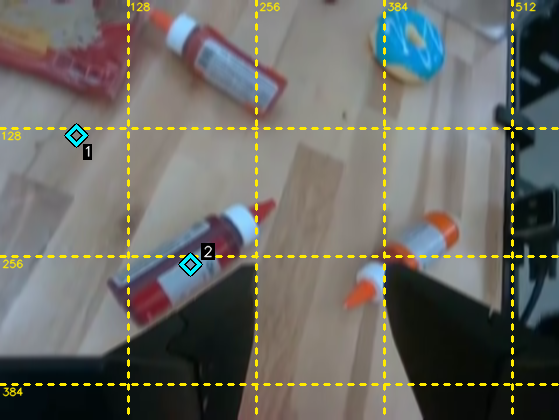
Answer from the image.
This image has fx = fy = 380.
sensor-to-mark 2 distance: 22.8 centimetres
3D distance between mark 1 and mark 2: 12.5 centimetres
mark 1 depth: 26.3 centimetres
